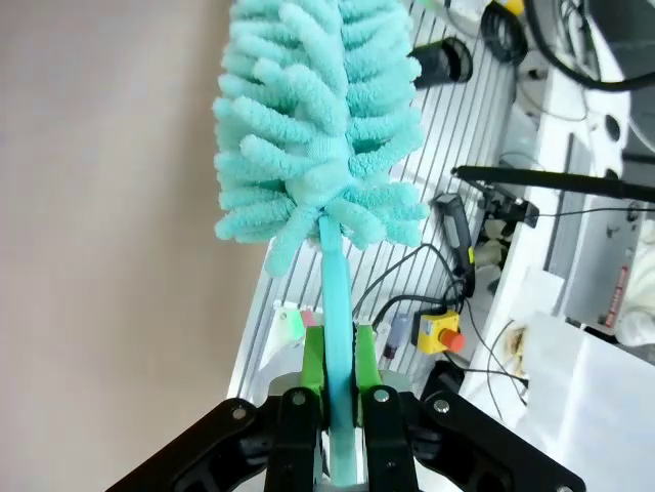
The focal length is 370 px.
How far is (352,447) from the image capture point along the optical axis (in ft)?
0.36

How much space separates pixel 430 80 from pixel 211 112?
400mm

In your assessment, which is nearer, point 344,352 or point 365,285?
point 344,352

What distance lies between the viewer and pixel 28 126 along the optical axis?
241 mm

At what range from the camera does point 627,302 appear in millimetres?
707

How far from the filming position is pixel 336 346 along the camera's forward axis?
115mm

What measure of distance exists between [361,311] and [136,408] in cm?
41.1

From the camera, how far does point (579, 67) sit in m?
0.77

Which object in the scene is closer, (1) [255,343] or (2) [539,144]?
(1) [255,343]

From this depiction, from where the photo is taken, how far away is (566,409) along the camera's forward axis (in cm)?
53.7

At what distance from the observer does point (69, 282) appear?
0.29 m

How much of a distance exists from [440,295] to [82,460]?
71.0cm

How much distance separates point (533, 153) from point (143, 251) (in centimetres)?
79.1

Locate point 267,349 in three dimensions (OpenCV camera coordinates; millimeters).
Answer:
(-89, 114, 474)

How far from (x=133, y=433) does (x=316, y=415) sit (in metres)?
0.38

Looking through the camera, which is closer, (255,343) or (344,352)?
(344,352)

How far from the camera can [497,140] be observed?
0.77 meters

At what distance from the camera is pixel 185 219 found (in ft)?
1.15

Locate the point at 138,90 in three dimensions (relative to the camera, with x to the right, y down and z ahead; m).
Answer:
(-0.188, -0.165, 0.294)

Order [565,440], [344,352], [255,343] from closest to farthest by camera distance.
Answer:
[344,352] < [255,343] < [565,440]

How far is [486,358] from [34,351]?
0.80 m

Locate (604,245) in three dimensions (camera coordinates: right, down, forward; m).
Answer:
(0.712, -0.046, 0.797)

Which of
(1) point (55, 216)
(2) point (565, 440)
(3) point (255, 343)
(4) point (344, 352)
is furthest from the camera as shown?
(2) point (565, 440)
